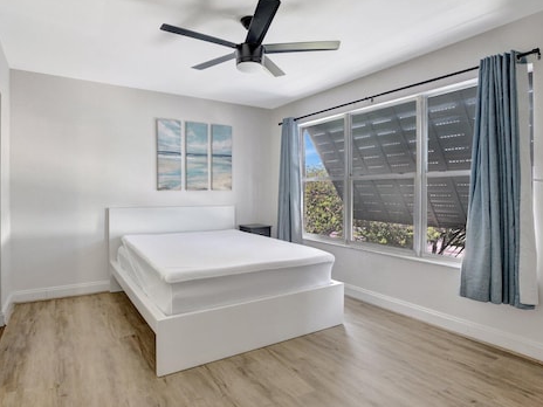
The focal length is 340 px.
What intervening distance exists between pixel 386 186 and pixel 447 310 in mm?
1350

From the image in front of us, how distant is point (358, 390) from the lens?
211 centimetres

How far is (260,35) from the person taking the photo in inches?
88.0

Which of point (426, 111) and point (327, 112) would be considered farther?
point (327, 112)

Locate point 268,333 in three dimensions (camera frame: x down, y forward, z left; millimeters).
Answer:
(1001, 2632, 27)

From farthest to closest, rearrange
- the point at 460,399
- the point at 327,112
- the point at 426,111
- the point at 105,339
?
the point at 327,112 > the point at 426,111 > the point at 105,339 > the point at 460,399

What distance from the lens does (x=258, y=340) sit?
8.47ft

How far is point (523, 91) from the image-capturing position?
8.24 ft

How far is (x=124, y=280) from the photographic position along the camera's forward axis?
3182mm

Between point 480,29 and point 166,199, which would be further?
point 166,199

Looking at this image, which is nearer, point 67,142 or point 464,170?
point 464,170

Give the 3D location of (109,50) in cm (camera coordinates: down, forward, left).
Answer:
(-141, 305, 149)

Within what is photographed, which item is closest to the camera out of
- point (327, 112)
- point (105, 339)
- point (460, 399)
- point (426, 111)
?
point (460, 399)

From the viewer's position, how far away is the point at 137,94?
4165 mm

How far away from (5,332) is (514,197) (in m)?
4.15

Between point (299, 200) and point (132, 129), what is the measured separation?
2.33 meters

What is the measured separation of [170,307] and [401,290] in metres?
2.30

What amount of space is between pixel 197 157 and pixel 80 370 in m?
2.94

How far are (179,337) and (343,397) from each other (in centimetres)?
108

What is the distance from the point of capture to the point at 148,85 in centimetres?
407

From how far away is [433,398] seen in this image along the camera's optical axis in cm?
203

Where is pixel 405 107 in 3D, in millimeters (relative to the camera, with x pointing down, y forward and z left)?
(-985, 3493, -1357)

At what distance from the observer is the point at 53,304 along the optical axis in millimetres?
3507
